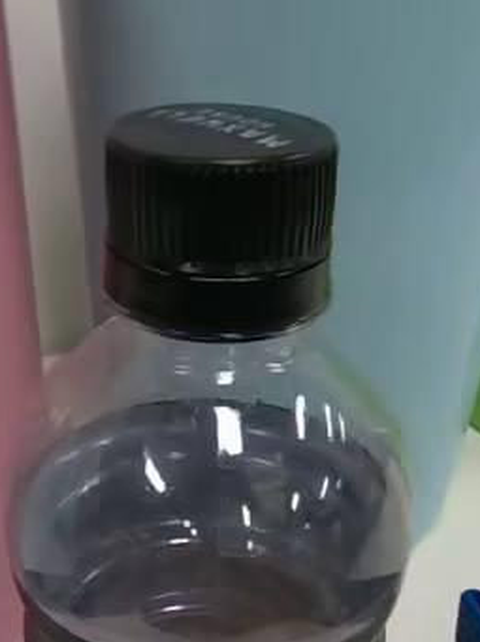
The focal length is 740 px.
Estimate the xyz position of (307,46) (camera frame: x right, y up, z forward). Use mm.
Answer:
(15, 63, 181)

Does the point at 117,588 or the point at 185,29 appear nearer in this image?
the point at 117,588

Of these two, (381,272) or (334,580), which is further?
(381,272)

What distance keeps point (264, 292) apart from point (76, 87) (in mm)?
150

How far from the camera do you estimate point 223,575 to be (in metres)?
0.10

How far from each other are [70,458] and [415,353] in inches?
5.76

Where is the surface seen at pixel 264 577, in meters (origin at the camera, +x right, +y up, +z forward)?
(0.003, -0.035, 0.099)

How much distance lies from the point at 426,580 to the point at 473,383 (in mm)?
75

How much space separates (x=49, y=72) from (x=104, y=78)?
0.493ft

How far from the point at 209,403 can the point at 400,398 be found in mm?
146

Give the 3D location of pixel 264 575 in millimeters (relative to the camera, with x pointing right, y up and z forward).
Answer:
(3, -35, 99)

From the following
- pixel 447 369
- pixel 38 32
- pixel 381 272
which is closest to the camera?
pixel 381 272

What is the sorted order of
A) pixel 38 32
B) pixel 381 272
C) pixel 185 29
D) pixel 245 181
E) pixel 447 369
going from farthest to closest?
pixel 38 32, pixel 447 369, pixel 381 272, pixel 185 29, pixel 245 181

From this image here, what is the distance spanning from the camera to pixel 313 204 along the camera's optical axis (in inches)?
3.74

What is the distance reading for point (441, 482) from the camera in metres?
0.28

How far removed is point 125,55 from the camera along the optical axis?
7.78 inches

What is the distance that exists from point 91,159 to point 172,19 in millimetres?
53

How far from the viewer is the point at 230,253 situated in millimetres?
92

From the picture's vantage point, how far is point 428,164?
199 mm

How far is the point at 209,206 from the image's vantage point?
0.09 m

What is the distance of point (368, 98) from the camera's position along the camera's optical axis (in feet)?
0.61

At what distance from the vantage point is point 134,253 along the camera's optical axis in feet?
0.32

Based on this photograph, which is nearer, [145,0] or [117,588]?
[117,588]
